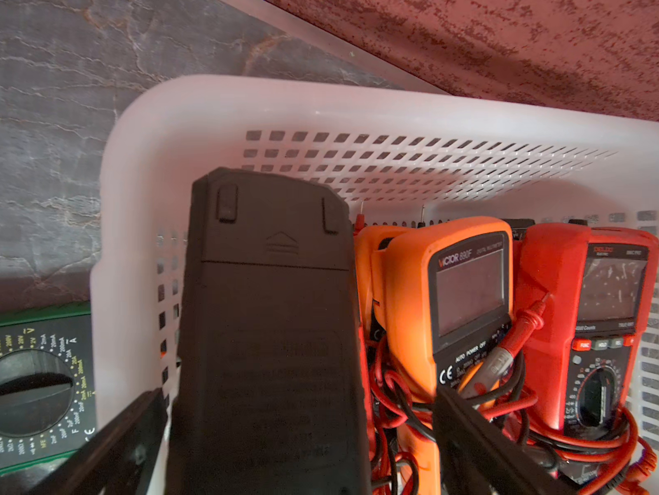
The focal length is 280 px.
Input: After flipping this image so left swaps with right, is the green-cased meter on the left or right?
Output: Right
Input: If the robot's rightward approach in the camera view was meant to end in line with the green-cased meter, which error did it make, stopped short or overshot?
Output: Overshot
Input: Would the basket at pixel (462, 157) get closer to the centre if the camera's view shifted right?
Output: Yes
